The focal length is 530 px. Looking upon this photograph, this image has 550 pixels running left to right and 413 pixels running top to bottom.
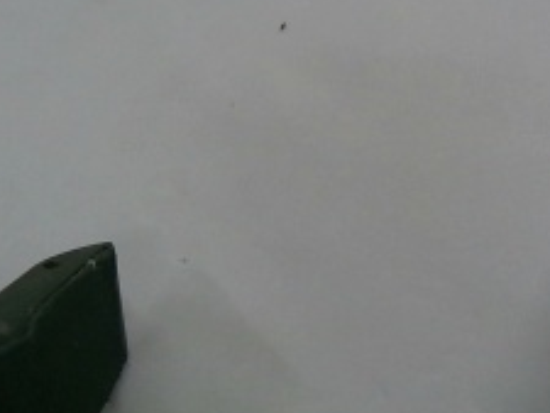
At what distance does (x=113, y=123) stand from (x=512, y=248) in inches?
3.62

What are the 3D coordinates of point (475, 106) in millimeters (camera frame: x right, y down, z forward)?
(47, -23, 121)

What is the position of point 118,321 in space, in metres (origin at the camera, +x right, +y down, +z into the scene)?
(-0.025, 0.019, 0.088)

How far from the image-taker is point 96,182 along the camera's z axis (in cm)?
11.9

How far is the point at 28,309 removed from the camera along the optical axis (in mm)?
68

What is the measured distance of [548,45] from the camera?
0.128m

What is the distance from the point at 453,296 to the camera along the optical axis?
9.9 cm

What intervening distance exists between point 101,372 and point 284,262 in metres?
0.040

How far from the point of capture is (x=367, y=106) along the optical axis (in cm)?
12.3

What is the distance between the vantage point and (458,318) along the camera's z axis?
0.097m

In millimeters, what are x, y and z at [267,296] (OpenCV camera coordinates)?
(-1, 17, 102)

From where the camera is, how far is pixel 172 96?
0.129 metres

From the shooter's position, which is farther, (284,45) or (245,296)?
(284,45)

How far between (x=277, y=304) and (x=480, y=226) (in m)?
0.044

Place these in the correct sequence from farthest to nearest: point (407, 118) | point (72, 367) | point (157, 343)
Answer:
1. point (407, 118)
2. point (157, 343)
3. point (72, 367)

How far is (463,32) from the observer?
133 millimetres

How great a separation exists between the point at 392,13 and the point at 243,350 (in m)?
0.094

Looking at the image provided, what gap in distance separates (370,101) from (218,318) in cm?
6.1

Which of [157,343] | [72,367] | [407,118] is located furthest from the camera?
[407,118]

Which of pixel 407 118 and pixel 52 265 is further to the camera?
pixel 407 118

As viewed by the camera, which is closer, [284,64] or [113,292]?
[113,292]

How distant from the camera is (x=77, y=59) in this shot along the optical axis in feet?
0.453
